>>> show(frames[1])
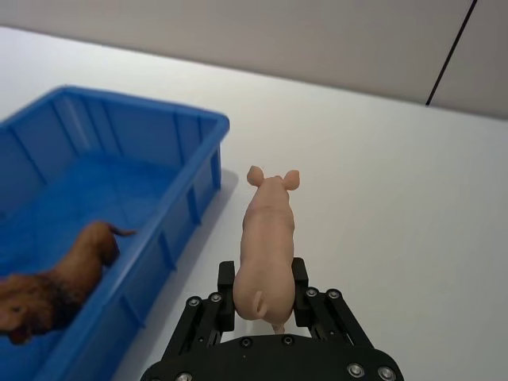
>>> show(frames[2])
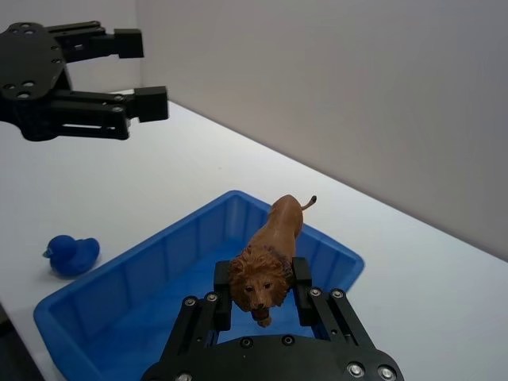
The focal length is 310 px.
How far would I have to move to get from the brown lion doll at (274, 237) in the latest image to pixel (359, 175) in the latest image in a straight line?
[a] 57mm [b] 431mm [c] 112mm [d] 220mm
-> [b]
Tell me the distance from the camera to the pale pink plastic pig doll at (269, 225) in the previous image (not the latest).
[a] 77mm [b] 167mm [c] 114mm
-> [b]
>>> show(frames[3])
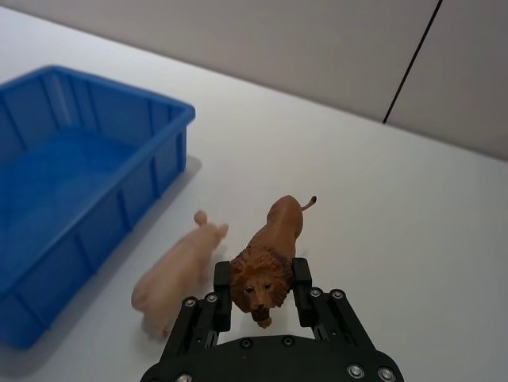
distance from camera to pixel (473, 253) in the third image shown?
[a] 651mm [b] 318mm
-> [b]
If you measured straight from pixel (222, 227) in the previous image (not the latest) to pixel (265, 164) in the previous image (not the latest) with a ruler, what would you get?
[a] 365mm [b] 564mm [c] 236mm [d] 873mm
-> [c]
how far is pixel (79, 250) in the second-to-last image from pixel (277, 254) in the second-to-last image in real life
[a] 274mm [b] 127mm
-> [a]
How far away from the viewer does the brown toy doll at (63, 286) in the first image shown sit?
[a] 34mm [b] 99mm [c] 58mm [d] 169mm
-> [d]
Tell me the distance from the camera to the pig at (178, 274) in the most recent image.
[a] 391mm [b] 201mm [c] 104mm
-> [b]
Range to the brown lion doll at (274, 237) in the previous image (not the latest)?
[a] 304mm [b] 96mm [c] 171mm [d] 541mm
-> [c]
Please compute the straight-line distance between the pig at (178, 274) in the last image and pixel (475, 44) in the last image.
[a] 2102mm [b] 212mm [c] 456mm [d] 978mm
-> [c]
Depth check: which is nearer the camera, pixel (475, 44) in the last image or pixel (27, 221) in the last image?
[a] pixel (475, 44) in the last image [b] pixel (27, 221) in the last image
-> [b]
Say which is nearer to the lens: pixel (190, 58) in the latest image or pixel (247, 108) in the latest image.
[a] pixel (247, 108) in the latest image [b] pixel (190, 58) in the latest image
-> [a]
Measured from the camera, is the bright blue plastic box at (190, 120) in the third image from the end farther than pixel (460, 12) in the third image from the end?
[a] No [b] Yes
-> [a]
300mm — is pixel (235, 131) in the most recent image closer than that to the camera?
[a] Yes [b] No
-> [b]
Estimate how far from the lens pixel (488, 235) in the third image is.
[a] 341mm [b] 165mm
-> [a]
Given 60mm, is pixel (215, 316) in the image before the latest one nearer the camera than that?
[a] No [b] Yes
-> [a]
